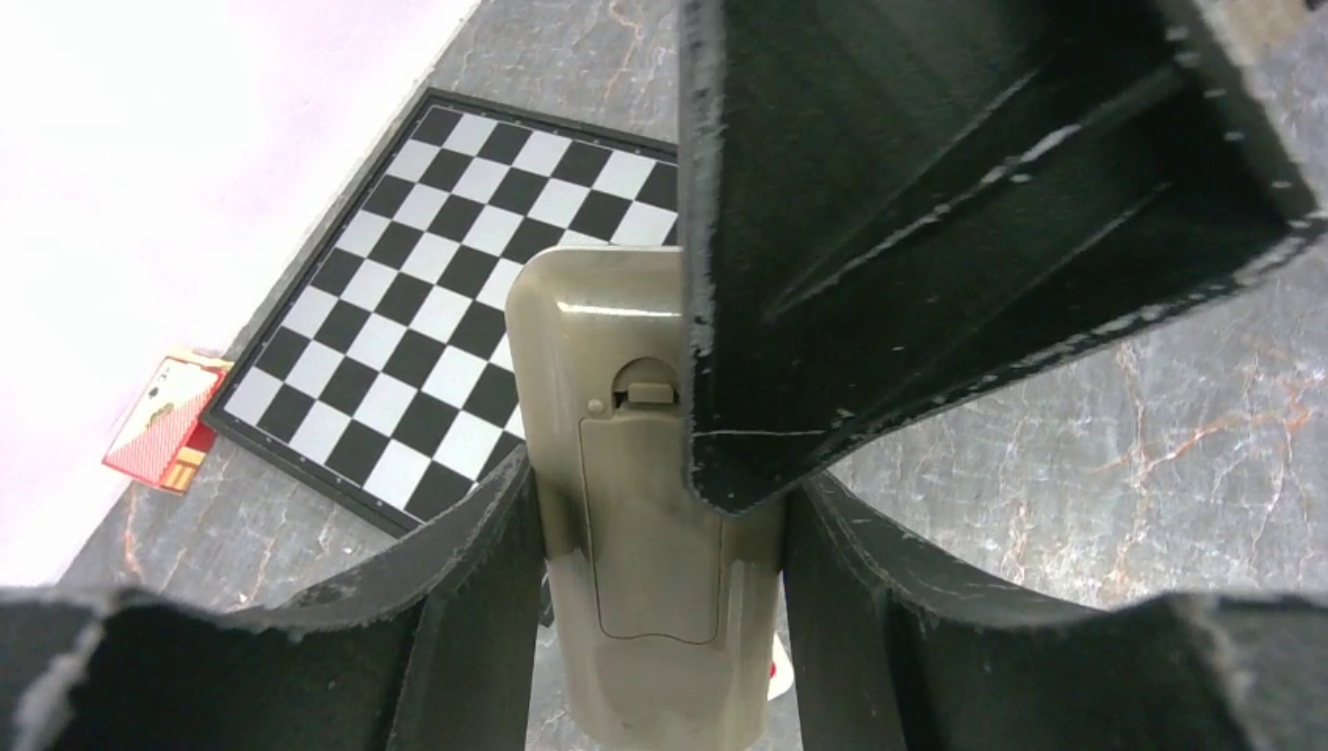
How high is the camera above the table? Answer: 38.4 cm
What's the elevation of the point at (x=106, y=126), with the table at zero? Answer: 13.7 cm
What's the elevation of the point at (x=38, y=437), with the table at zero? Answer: 5.1 cm
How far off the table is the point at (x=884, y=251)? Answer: 31.7 cm
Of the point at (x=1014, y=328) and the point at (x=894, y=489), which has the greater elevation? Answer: the point at (x=1014, y=328)
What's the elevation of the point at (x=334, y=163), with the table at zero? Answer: 0.0 cm
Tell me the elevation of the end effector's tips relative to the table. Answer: 24.4 cm
